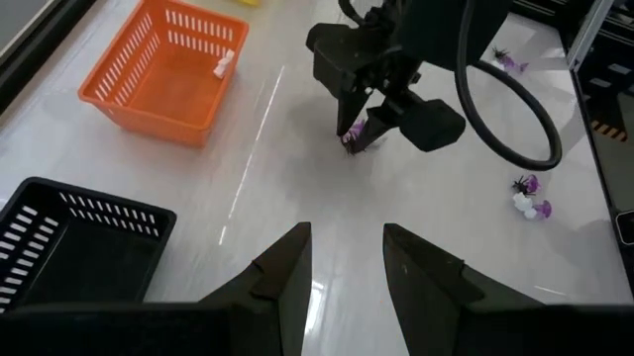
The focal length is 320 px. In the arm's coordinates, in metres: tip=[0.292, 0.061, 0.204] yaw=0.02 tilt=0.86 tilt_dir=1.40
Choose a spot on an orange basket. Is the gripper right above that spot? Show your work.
Orange basket: at (153, 85)
Spot straight below the gripper: (282, 308)
Error right in the image ~ -0.159 m
Error up in the image ~ 0.225 m
Image right, in the arm's axes = (cos(yaw), sin(yaw)) = (cos(0.02), sin(0.02)) = (1.000, 0.020)
Image up, in the arm's axes = (-sin(yaw), cos(yaw)) = (-0.020, 1.000)
Move = error right * image right + error up * image up = -0.159 * (1.000, 0.020) + 0.225 * (-0.020, 1.000) = (-0.164, 0.222) m
Target = tip + move = (0.292, 0.061) + (-0.164, 0.222) = (0.128, 0.283) m
Distance to move = sqrt((-0.164)**2 + 0.222**2) = 0.276 m
Lined up (within 0.02 m)? 0.276 >= 0.02, so no
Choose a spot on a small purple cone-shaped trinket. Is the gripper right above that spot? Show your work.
Small purple cone-shaped trinket: at (545, 208)
Spot straight below the gripper: (282, 308)
Error right in the image ~ 0.329 m
Error up in the image ~ 0.128 m
Image right, in the arm's axes = (cos(yaw), sin(yaw)) = (cos(0.02), sin(0.02)) = (1.000, 0.020)
Image up, in the arm's axes = (-sin(yaw), cos(yaw)) = (-0.020, 1.000)
Move = error right * image right + error up * image up = 0.329 * (1.000, 0.020) + 0.128 * (-0.020, 1.000) = (0.326, 0.135) m
Target = tip + move = (0.292, 0.061) + (0.326, 0.135) = (0.618, 0.196) m
Distance to move = sqrt(0.326**2 + 0.135**2) = 0.353 m
Lined up (within 0.02 m)? 0.353 >= 0.02, so no
